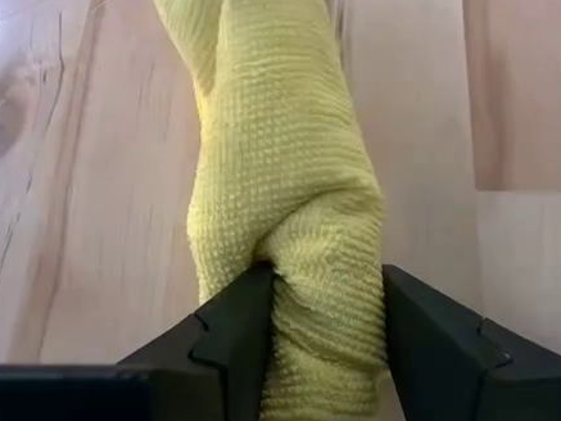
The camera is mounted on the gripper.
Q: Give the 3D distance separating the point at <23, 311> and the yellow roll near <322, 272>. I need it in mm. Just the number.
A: 84
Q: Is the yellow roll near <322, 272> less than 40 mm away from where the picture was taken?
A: No.
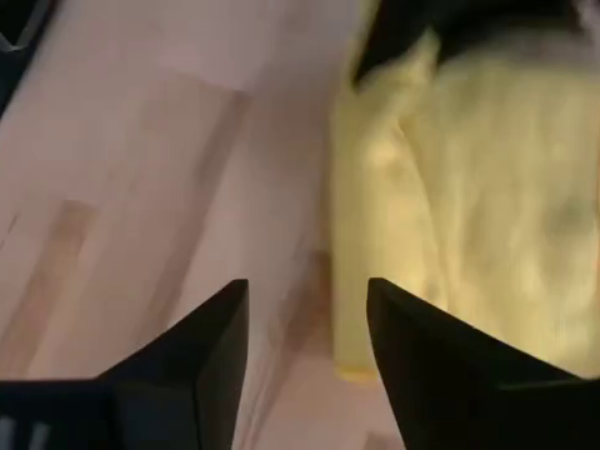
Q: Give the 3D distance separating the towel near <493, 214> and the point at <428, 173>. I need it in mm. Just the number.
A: 33
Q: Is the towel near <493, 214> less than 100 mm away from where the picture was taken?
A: No.
